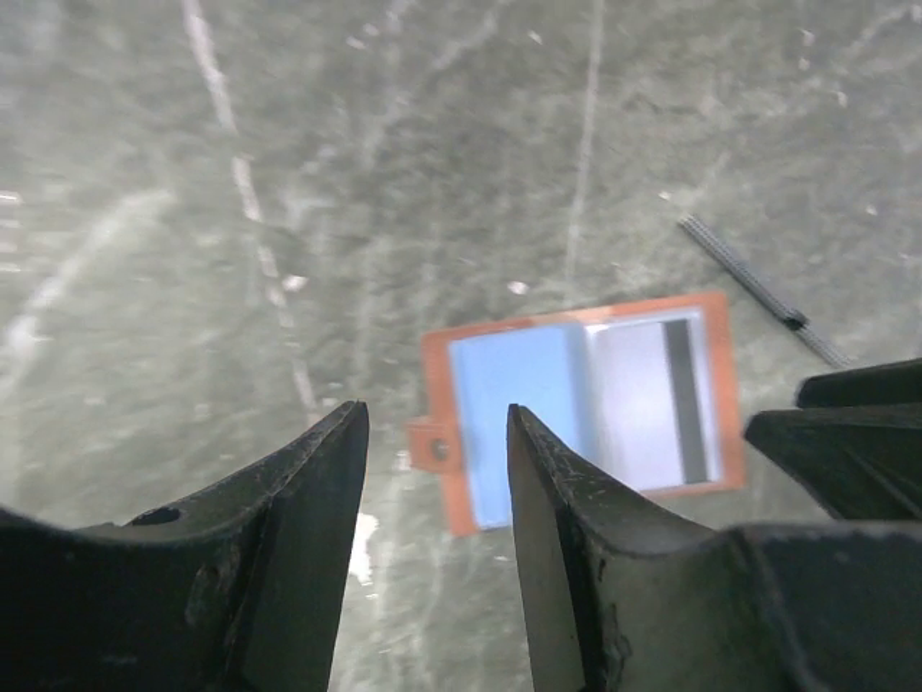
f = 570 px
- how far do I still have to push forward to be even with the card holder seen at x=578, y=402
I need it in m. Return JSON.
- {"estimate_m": 0.083}
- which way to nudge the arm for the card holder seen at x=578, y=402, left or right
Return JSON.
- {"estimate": "right"}
